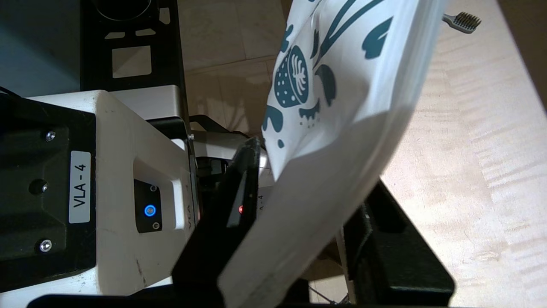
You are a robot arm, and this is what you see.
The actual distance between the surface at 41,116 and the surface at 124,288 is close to 11.4cm.
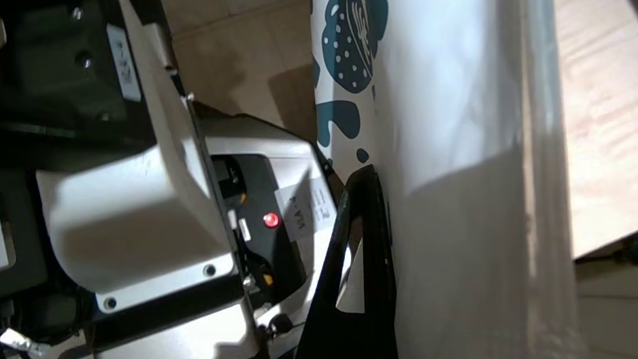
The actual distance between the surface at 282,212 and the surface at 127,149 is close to 62.0cm.
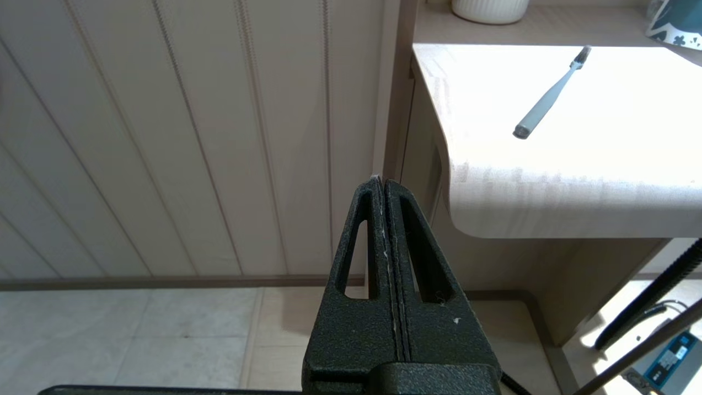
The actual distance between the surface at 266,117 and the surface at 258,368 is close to 63.7cm.
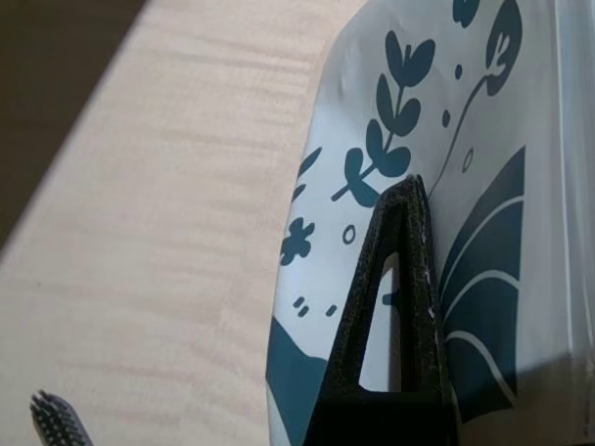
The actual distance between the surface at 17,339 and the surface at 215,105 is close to 11.2cm.
